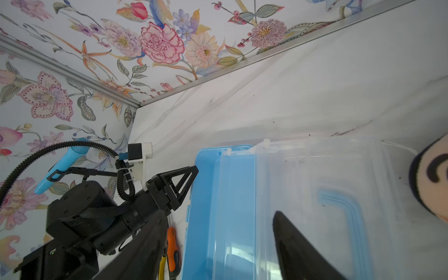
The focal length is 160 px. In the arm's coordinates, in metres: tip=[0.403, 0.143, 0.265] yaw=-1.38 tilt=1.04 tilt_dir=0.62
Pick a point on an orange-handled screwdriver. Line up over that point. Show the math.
Orange-handled screwdriver: at (173, 255)
Where the gripper would land: (297, 213)
Gap right in the image ≈ -0.298 m
Gap up in the image ≈ -0.089 m
Image right, in the arm's axes = (cos(yaw), sin(yaw)) = (cos(-1.38), sin(-1.38)) = (0.190, -0.982)
Image up, in the arm's axes = (-sin(yaw), cos(yaw)) = (0.982, 0.190)
Move = gap right × image right + gap up × image up = -0.298 × (0.190, -0.982) + (-0.089) × (0.982, 0.190) = (-0.144, 0.276) m
New position = tip + move = (0.403, 0.143) + (-0.144, 0.276) = (0.259, 0.419) m
Length of the move = √((-0.144)² + 0.276²) = 0.311 m
Lined up before moving (within 0.02 m)? 0.311 ≥ 0.02, so no
